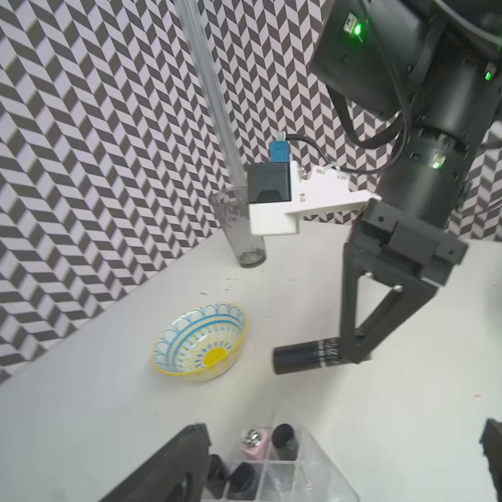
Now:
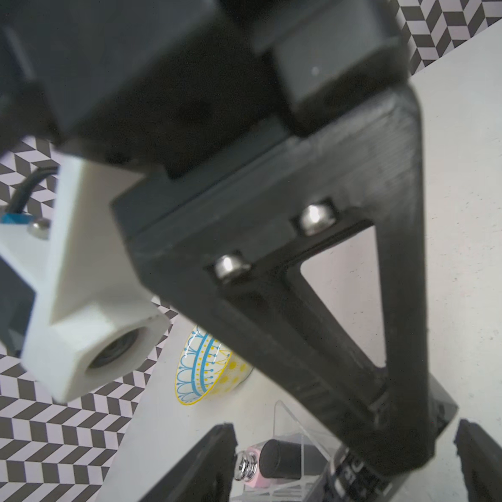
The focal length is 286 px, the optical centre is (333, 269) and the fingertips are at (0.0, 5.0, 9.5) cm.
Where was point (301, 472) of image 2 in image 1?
[296, 457]
